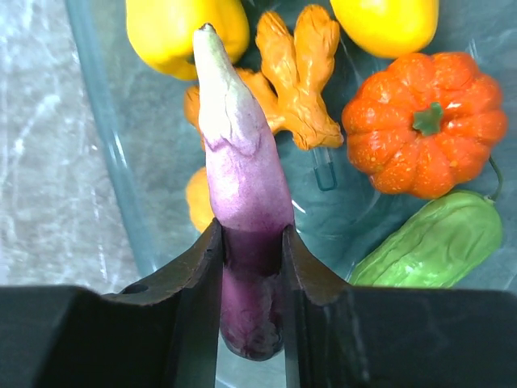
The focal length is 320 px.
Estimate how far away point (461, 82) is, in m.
0.15
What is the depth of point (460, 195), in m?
0.17
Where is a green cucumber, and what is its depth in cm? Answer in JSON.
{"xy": [440, 243], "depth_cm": 17.1}
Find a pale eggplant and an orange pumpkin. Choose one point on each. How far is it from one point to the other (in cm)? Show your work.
Pale eggplant: pixel (243, 162), depth ≈ 12.4 cm
Orange pumpkin: pixel (424, 121), depth ≈ 15.4 cm
Difference across the image ≈ 8.9 cm
Depth difference = 15.4 - 12.4 = 3.0 cm
Straight-line distance = sqrt(difference across the image^2 + depth difference^2) = sqrt(8.9^2 + 3.0^2) = 9.4 cm
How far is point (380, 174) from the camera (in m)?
0.17
